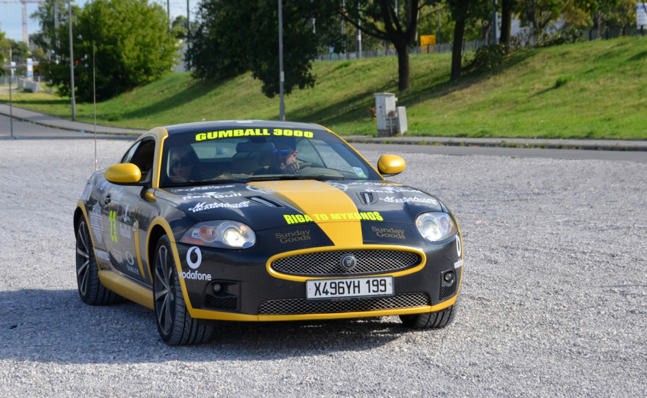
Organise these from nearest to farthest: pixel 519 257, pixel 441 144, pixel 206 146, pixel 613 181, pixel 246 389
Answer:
pixel 246 389, pixel 206 146, pixel 519 257, pixel 613 181, pixel 441 144

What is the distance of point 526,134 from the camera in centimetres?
3159

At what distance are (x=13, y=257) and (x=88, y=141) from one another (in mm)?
27794

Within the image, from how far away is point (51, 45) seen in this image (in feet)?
250

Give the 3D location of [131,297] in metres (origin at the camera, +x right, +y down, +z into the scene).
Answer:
(-1.33, 0.69, 6.64)

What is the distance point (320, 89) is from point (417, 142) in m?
27.1

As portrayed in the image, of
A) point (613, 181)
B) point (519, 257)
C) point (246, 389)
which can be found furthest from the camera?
point (613, 181)

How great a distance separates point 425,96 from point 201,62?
31312mm

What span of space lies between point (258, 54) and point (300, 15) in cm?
299

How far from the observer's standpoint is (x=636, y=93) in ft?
120

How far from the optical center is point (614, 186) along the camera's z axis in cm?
1617

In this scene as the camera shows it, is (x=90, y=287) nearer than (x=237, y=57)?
Yes

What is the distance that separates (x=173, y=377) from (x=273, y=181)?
184cm

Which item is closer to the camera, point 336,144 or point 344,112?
point 336,144

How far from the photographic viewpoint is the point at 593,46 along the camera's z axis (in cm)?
4596

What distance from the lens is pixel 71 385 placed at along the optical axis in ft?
16.5

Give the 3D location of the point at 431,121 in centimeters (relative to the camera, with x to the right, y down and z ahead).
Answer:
(447, -322, 3976)

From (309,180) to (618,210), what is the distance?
25.0 ft

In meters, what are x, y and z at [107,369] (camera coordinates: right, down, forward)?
(-1.21, 0.96, 5.36)

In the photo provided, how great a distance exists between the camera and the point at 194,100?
227 feet

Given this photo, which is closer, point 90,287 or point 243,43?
point 90,287

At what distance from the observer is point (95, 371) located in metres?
5.34

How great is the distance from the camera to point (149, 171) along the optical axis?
272 inches
